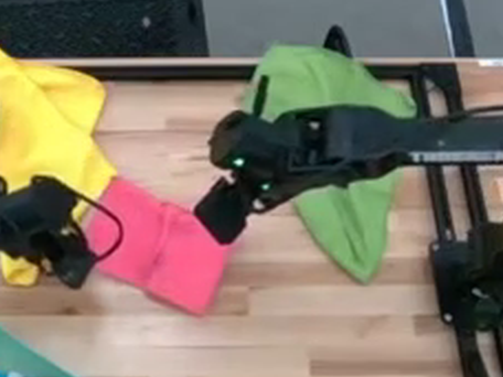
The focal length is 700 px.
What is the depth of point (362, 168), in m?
0.711
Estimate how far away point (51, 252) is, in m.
0.952
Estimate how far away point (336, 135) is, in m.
0.709
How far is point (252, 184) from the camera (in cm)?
84.3
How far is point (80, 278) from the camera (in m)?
0.909
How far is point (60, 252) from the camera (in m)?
0.934
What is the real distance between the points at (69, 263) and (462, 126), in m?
0.497
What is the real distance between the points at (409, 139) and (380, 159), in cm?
3.4
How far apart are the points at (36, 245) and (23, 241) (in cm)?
2.6
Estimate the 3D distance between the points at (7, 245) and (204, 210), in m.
0.256
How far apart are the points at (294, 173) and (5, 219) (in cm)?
34.6
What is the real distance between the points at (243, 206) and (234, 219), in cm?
3.0
